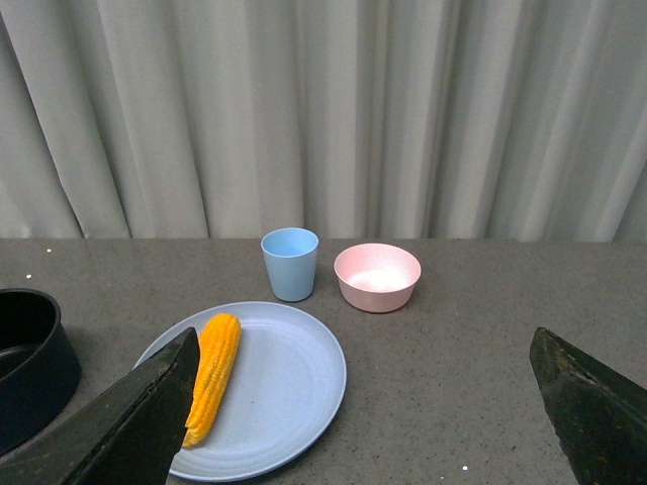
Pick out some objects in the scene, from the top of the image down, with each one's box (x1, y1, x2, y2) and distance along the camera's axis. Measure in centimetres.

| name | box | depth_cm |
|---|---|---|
| gray curtain | [0, 0, 647, 241] | 64.0 |
| light blue cup | [261, 227, 318, 302] | 58.1 |
| pink bowl | [334, 244, 422, 313] | 60.1 |
| black pot | [0, 289, 81, 455] | 37.4 |
| light blue plate | [135, 302, 347, 482] | 43.0 |

